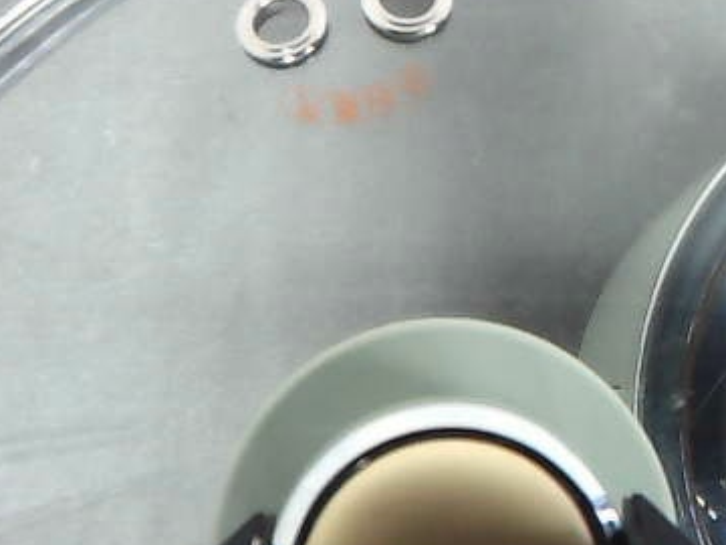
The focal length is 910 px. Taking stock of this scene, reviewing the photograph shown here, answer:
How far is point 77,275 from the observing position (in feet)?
1.375

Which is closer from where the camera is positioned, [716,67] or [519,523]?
[519,523]

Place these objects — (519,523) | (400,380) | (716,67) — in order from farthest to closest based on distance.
(716,67) → (400,380) → (519,523)

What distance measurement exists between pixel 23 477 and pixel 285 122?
189 mm

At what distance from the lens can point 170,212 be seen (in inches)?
16.55

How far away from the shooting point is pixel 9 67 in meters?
0.179

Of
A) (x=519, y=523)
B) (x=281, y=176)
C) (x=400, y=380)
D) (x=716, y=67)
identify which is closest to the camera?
(x=519, y=523)

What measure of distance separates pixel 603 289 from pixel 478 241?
0.195 feet

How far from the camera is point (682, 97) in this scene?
38.8 centimetres

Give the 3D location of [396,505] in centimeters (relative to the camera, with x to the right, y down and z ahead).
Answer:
(0.3, 2.3, 9.1)

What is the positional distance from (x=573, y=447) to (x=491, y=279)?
298 mm

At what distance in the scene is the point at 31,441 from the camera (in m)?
0.406

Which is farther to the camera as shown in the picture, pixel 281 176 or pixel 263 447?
pixel 281 176

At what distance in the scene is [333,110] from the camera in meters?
0.422

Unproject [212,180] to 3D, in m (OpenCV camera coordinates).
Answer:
(-0.066, -0.041, 0.421)

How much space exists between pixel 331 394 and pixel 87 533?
31.9 centimetres

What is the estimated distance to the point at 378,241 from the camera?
0.410m

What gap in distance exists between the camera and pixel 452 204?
0.411 meters

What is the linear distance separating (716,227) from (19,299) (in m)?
0.299

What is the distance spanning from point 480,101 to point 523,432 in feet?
1.106

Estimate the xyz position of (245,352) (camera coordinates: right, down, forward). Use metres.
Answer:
(-0.051, 0.035, 0.404)

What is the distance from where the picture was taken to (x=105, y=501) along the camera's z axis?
39.8 centimetres

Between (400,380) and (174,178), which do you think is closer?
(400,380)
